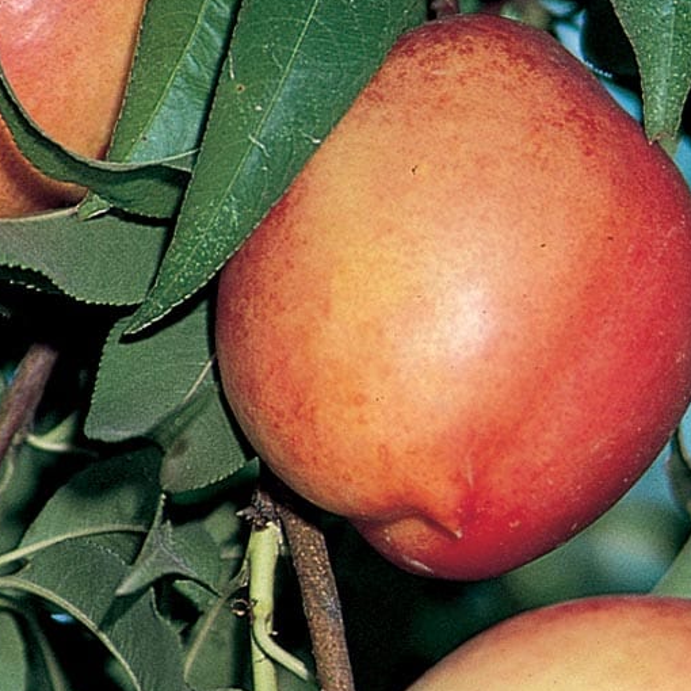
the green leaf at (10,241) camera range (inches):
13.3
